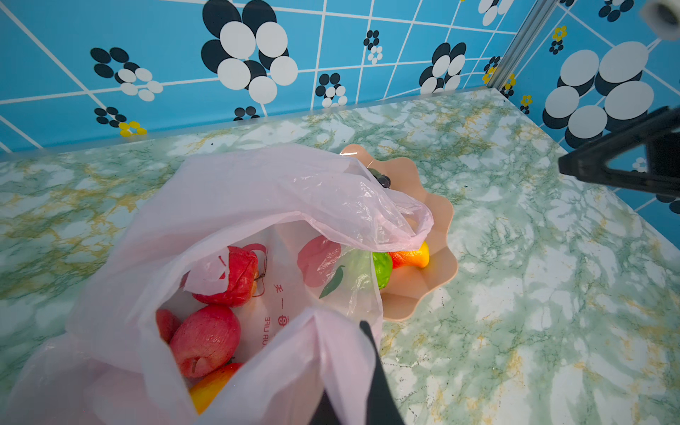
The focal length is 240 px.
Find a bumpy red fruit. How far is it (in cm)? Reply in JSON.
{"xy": [204, 343], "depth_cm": 22.8}
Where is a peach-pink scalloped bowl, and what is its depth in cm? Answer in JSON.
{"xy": [414, 282], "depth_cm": 31.5}
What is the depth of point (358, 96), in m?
0.60
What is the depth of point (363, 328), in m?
0.09
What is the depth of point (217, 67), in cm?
41.9
